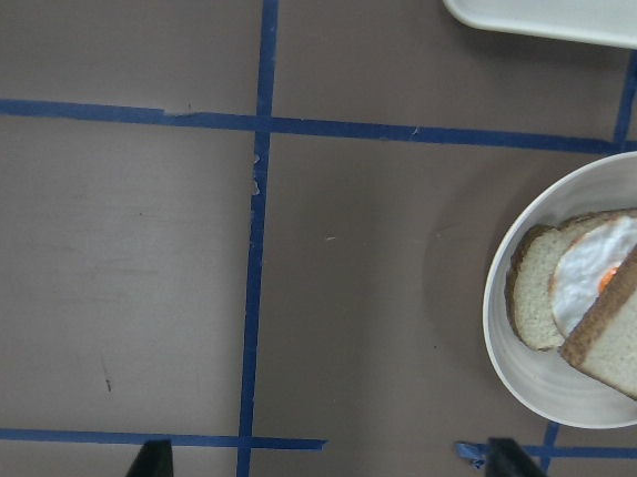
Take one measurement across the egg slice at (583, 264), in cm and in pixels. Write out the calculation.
True size ~ 3.6 cm
Edges: (565, 251), (608, 283)
Size in the image = sqrt((608 - 565)**2 + (283 - 251)**2) = 54 px
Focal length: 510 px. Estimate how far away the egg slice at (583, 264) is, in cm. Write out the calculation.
Distance = focal length * true size / size in the image = 510 * 3.6 / 54 = 34.0 cm
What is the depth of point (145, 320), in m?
0.369
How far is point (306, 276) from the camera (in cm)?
36.4
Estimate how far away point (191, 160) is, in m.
0.340
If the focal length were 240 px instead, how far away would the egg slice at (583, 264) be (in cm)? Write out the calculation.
Distance = focal length * true size / size in the image = 240 * 3.6 / 54 = 16.0 cm
